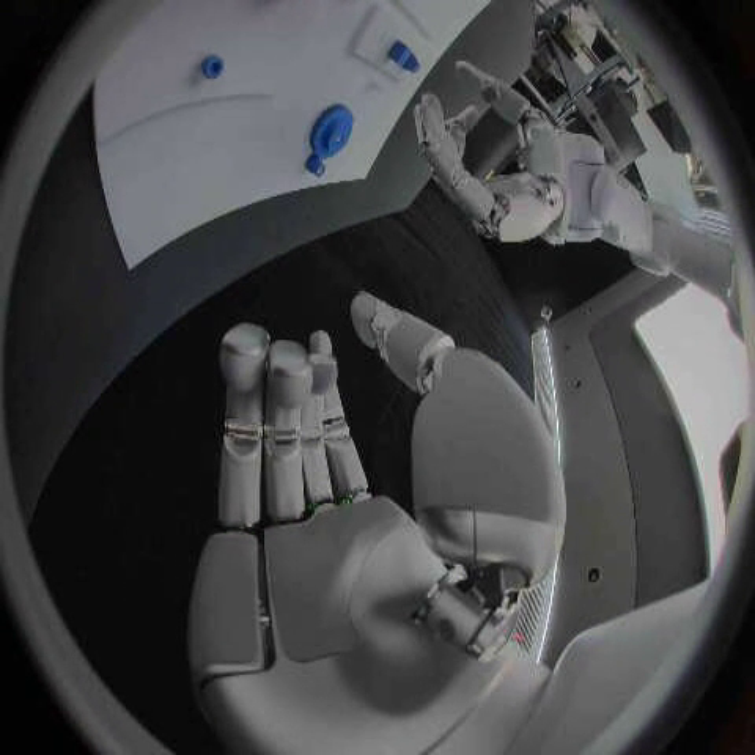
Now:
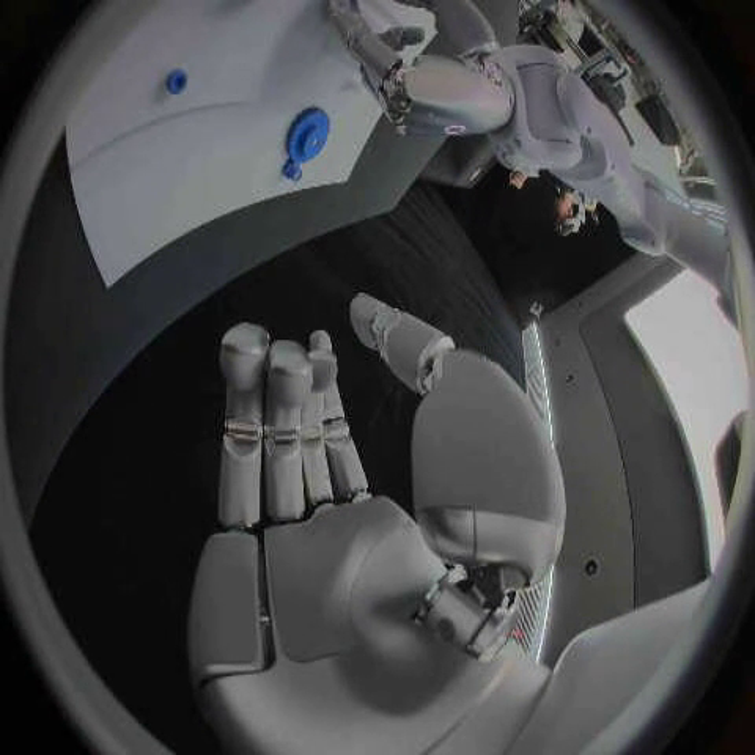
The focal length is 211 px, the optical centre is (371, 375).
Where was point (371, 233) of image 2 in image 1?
[384, 231]
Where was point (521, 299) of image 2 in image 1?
[531, 302]
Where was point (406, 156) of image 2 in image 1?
[422, 156]
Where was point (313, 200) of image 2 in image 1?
[333, 196]
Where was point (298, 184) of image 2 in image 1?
[320, 179]
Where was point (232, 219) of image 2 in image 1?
[255, 209]
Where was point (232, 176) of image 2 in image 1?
[258, 167]
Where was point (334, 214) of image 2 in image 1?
[351, 211]
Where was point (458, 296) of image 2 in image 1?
[468, 297]
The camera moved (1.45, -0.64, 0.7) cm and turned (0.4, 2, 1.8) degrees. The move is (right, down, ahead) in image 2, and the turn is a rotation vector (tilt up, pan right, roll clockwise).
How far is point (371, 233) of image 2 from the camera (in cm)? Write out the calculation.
In image 1: (384, 231)
Lens distortion: too large to triangulate
Depth by eye ≈ 122.8 cm
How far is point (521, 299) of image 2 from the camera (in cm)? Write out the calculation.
In image 1: (531, 302)
Lens distortion: too large to triangulate
Depth by eye ≈ 275.4 cm
